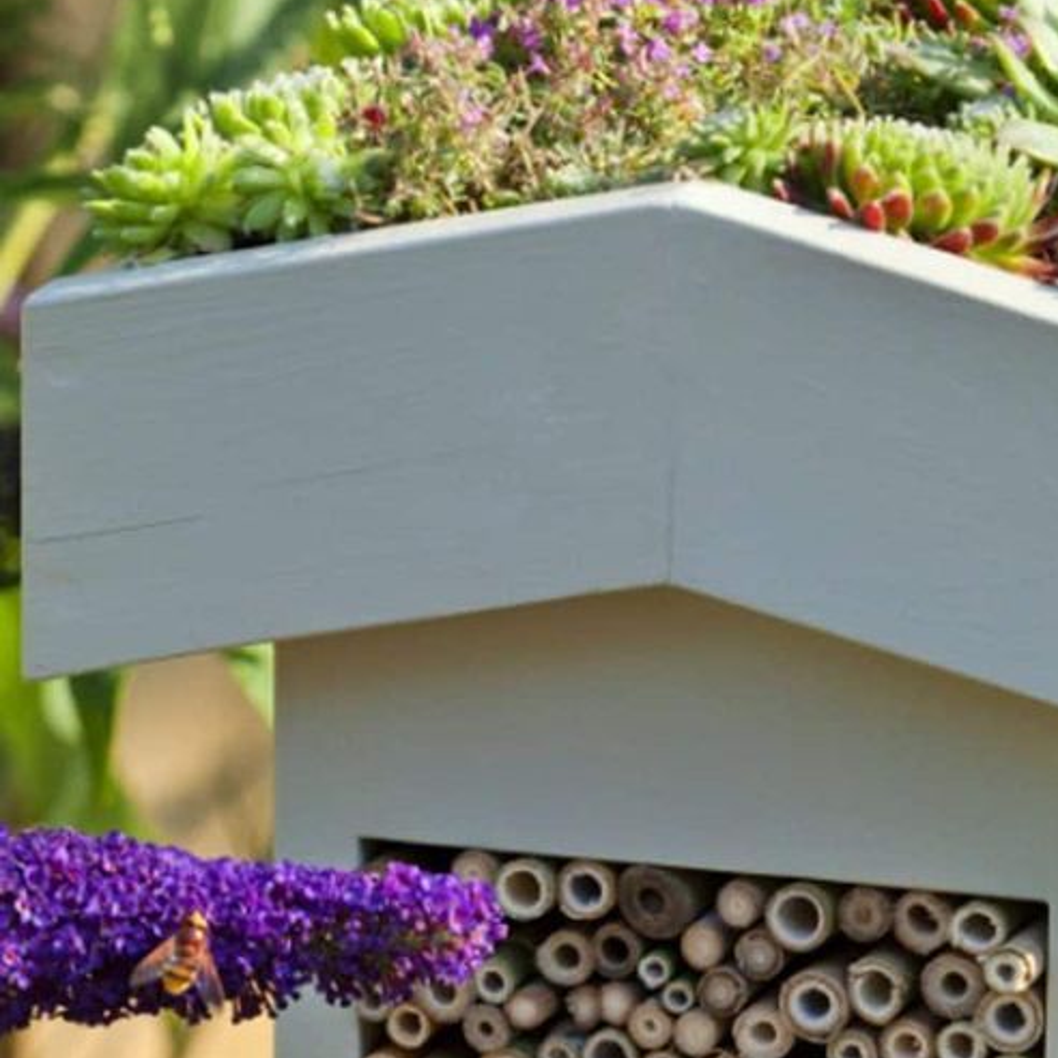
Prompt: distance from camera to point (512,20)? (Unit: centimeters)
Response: 134.7 centimeters

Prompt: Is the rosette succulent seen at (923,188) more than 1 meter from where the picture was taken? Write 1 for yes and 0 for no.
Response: 1

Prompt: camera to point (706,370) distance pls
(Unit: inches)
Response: 49.2 inches

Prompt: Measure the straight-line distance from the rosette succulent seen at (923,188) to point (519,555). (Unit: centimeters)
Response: 11.6 centimeters

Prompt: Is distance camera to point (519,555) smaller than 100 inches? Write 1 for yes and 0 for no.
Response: 1

